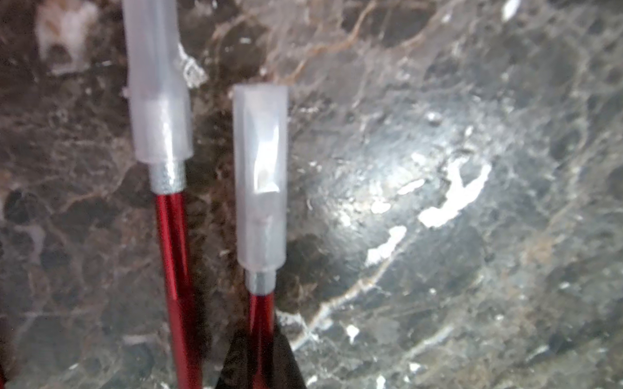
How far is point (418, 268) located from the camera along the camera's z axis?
96mm

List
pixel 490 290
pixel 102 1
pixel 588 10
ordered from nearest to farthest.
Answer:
pixel 102 1
pixel 588 10
pixel 490 290

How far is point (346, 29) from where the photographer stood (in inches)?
2.66

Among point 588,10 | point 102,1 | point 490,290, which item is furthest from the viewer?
point 490,290

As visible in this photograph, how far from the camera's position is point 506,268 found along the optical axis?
0.331ft

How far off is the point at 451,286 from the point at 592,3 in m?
0.072

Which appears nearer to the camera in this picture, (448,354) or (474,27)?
(474,27)

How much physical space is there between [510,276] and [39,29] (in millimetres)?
138

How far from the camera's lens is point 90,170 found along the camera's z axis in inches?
2.62

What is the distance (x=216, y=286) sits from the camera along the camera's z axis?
85mm

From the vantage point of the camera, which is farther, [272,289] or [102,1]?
[272,289]

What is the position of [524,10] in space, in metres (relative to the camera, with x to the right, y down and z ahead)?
(0.046, -0.038, 0.074)

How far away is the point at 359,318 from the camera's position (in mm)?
99

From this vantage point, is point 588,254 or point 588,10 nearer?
point 588,10

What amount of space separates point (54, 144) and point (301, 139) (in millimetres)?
61

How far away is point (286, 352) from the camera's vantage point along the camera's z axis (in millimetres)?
85

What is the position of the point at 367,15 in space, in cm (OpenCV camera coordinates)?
(1.2, -3.7, 6.7)

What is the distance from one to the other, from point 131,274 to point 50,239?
23mm

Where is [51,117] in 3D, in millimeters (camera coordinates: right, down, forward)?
(-61, -17, 60)

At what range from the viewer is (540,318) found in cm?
11.1

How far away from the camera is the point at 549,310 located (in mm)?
110

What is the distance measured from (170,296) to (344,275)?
4.9 centimetres
